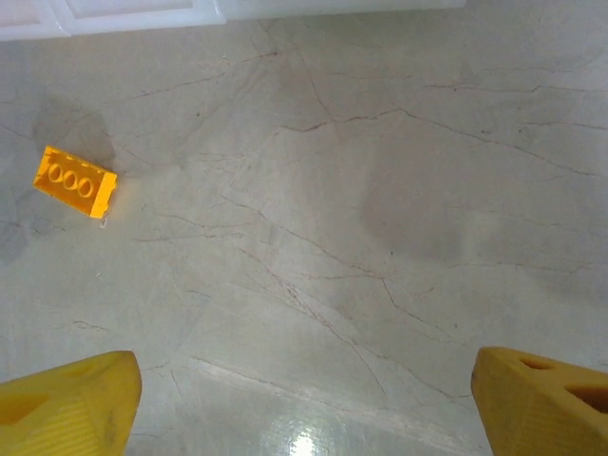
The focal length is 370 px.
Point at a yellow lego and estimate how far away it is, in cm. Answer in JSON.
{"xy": [81, 184], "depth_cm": 25.1}
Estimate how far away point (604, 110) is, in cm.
15.9
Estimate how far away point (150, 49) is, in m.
0.253
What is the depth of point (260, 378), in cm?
20.5
